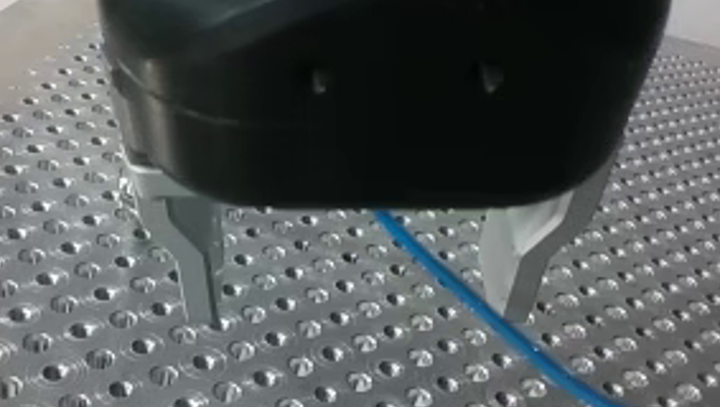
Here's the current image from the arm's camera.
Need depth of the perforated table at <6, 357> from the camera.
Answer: Approx. 220 mm
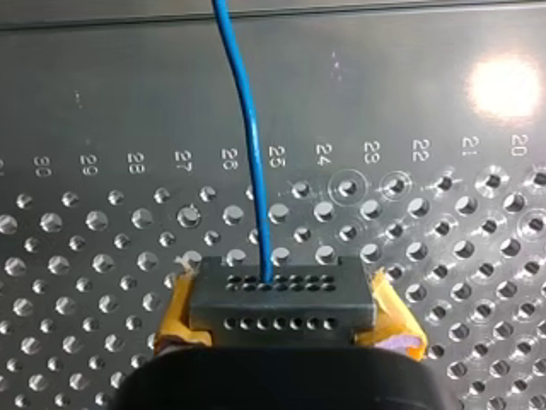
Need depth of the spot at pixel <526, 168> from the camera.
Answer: Approx. 217 mm
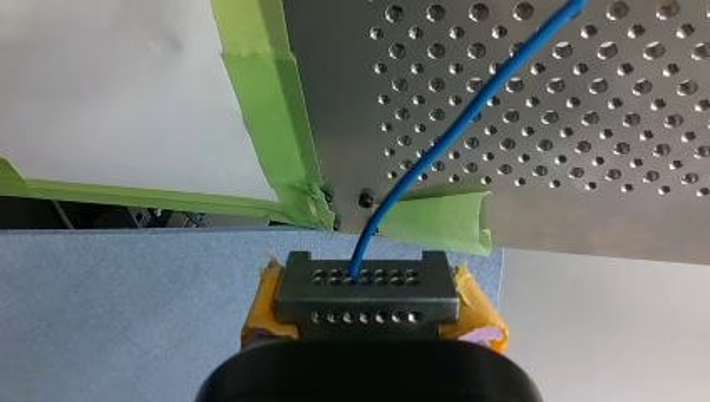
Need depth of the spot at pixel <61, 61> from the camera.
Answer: Approx. 334 mm
